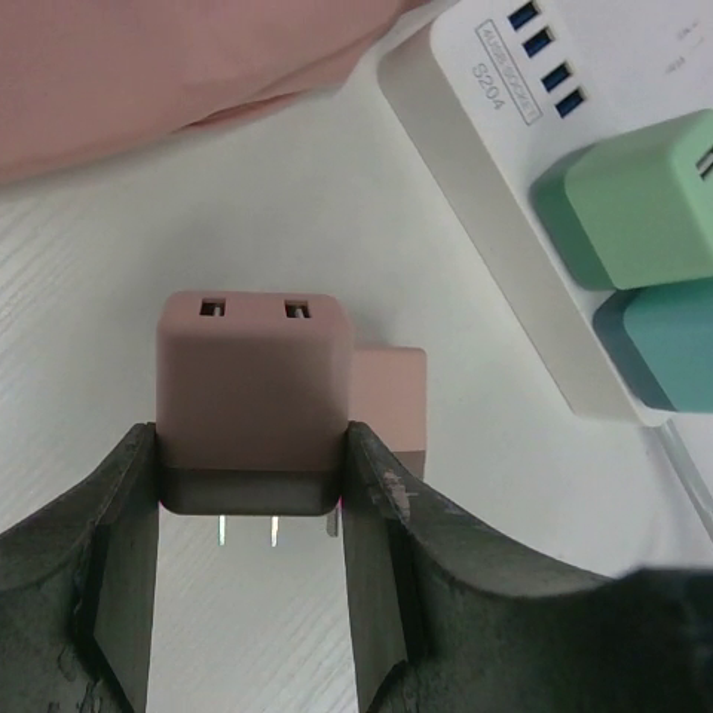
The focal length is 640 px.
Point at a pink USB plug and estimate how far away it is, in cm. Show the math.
Location: (263, 378)
Opposite edges: (291, 294), (291, 514)
Size in the image = 514 - 294 = 220 px
Real size: about 4.6 cm
Distance from the camera = focal length * real size / size in the image = 640 * 4.6 / 220 = 13.4 cm
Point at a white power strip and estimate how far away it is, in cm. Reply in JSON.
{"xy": [477, 107], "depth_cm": 19.3}
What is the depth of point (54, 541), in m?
0.083
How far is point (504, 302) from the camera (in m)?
0.237
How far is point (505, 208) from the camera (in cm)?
20.5
